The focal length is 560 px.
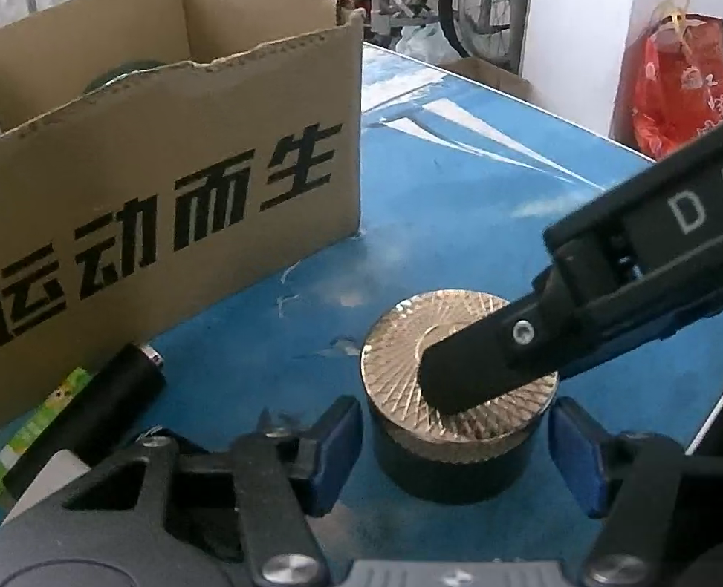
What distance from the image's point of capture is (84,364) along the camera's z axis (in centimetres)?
20.7

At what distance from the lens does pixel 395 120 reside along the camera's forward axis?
36.1cm

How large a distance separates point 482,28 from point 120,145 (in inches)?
59.45

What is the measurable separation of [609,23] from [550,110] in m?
0.297

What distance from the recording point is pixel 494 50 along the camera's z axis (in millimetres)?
1459

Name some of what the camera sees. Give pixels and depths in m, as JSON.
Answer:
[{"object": "black lighter", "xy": [102, 401], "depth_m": 0.181}, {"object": "blue table", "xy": [487, 187], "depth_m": 0.296}, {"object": "black jar", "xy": [459, 458], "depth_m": 0.141}, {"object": "cardboard box", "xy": [102, 187], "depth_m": 0.168}]

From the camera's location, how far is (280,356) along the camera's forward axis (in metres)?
0.218

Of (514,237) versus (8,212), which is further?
(514,237)

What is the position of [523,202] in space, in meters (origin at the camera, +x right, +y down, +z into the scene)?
(0.087, -0.049, 0.285)

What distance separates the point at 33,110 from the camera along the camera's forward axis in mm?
316

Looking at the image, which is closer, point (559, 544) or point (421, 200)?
point (559, 544)

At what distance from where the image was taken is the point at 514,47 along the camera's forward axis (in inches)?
52.83

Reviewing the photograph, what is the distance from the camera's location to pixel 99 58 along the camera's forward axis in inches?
12.86

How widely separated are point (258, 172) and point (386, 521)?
0.134 meters

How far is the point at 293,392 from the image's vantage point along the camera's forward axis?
0.204 metres

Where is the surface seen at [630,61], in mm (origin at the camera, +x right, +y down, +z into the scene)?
(566, -503, 1004)

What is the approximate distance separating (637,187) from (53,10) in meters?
0.373

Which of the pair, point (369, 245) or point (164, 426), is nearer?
point (164, 426)
